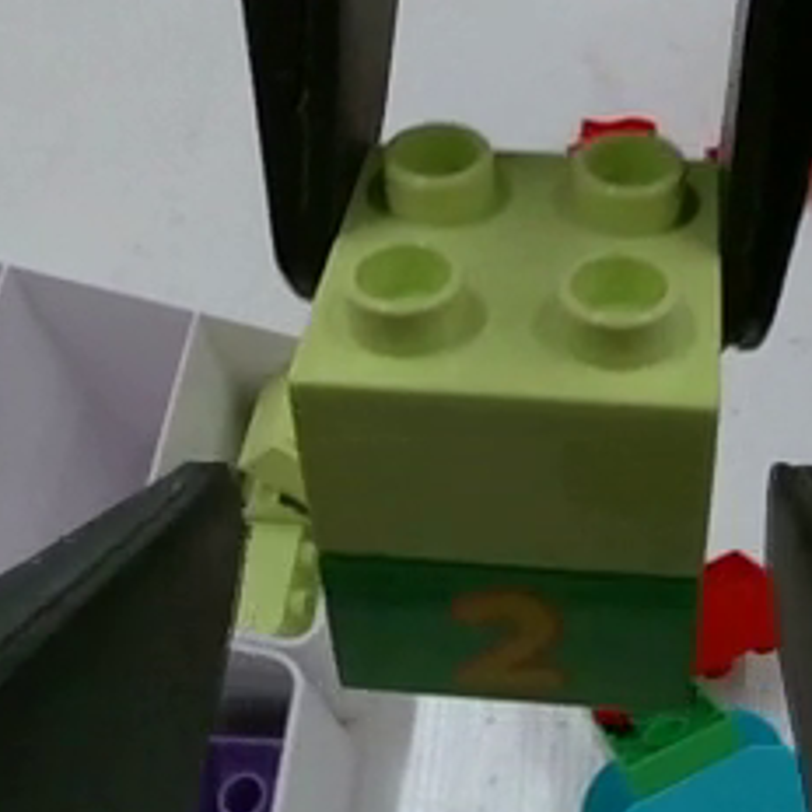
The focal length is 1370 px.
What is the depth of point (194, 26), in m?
0.592
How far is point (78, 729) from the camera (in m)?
0.104
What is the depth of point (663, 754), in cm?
35.5
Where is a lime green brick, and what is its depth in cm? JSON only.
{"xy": [509, 362], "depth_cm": 10.1}
